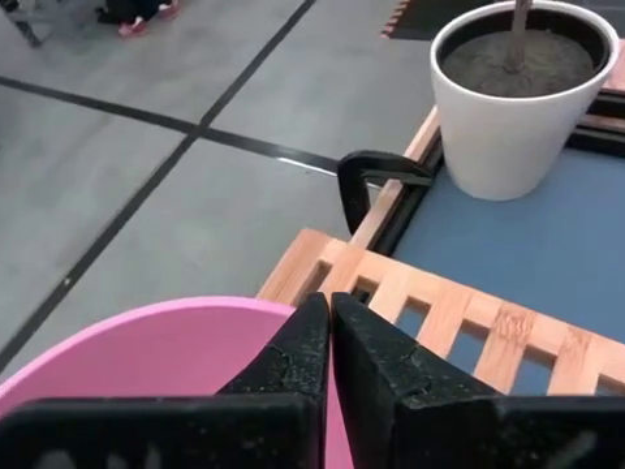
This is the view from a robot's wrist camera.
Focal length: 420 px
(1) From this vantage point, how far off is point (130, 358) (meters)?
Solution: About 0.139 meters.
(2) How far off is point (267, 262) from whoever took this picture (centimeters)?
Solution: About 145.3 centimeters.
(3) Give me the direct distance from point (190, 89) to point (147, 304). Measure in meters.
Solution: About 1.282 meters.
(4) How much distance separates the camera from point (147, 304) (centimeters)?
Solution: About 144.9 centimeters.
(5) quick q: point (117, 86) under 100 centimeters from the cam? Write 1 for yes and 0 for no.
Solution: 0
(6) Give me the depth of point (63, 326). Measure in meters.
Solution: About 1.472 meters.
